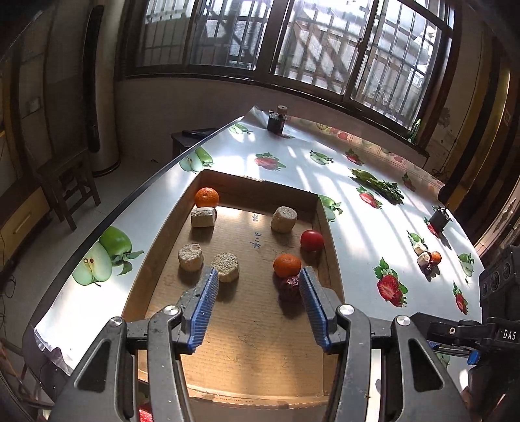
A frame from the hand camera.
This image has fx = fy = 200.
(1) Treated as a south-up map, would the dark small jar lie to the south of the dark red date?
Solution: Yes.
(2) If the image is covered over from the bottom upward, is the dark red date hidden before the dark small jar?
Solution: Yes.
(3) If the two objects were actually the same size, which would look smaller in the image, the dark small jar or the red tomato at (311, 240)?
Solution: The dark small jar.
